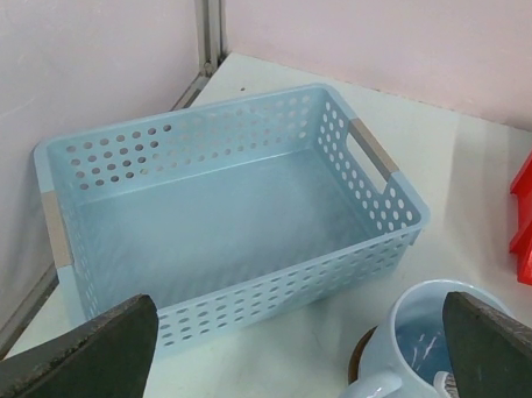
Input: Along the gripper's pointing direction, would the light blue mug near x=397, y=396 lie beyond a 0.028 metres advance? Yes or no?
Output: Yes
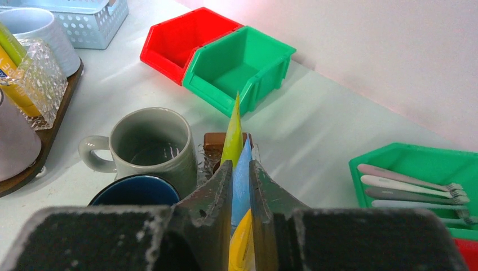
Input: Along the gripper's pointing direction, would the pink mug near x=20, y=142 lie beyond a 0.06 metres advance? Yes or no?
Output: Yes
